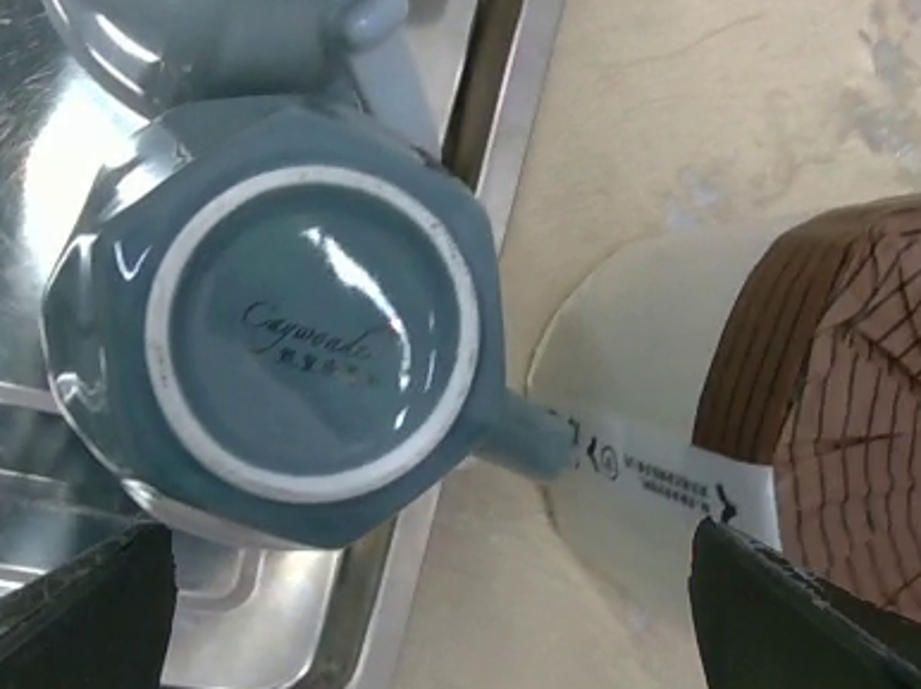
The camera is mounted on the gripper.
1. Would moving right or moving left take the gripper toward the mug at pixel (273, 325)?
Left
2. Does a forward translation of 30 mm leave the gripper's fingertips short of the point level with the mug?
Nope
